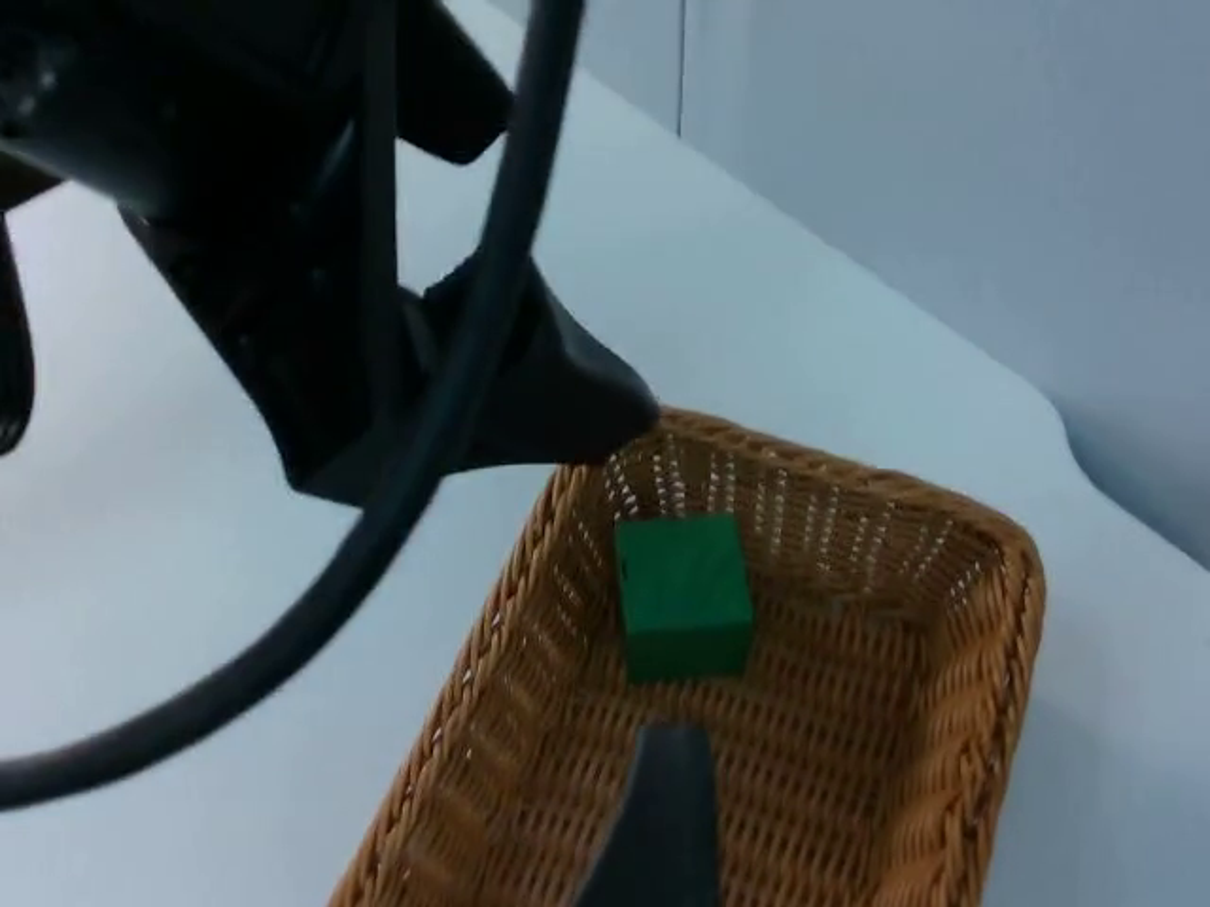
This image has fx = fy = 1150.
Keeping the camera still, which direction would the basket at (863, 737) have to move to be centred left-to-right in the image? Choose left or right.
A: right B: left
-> B
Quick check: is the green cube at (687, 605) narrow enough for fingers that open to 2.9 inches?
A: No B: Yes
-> B
